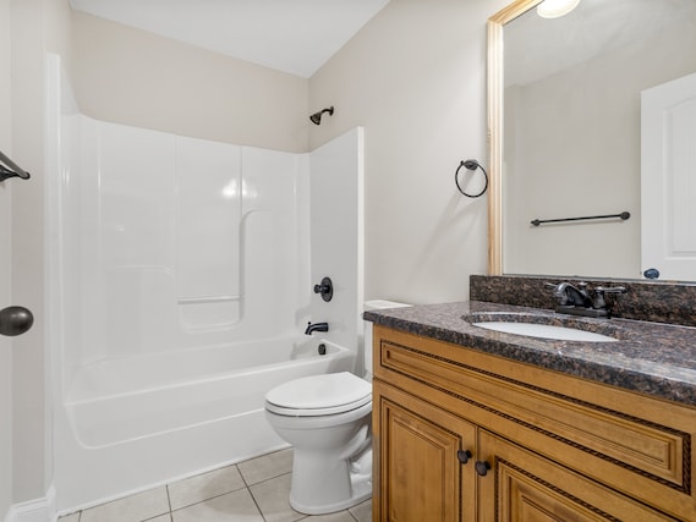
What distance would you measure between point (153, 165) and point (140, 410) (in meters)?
1.49

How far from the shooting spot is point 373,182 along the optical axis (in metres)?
2.17

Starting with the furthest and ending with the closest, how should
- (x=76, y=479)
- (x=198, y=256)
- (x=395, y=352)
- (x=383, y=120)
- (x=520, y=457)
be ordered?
(x=198, y=256) → (x=383, y=120) → (x=76, y=479) → (x=395, y=352) → (x=520, y=457)

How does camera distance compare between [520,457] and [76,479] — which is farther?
[76,479]

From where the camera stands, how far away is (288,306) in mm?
2805

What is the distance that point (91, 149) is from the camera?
2.14 meters

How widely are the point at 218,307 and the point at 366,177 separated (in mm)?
1373

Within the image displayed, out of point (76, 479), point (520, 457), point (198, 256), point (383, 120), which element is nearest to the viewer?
point (520, 457)

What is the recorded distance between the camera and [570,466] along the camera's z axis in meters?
0.68

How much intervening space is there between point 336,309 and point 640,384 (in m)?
1.98

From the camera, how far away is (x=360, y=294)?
2.27 m

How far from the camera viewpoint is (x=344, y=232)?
2.42m

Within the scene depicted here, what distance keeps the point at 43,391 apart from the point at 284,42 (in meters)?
2.40

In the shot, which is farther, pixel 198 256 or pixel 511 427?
pixel 198 256

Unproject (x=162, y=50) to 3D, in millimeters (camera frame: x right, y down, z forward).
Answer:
(-1249, -1413, 2426)

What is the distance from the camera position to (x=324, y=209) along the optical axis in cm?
265

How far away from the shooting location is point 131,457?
166cm

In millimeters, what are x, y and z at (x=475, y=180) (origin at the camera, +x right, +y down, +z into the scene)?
(556, -353, 1572)

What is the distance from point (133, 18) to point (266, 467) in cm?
275

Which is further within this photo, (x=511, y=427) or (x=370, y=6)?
(x=370, y=6)

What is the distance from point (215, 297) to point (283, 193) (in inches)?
36.5

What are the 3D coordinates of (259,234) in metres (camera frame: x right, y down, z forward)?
(-0.66, -0.20, 2.70)

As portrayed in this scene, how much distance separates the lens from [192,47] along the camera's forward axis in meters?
2.52
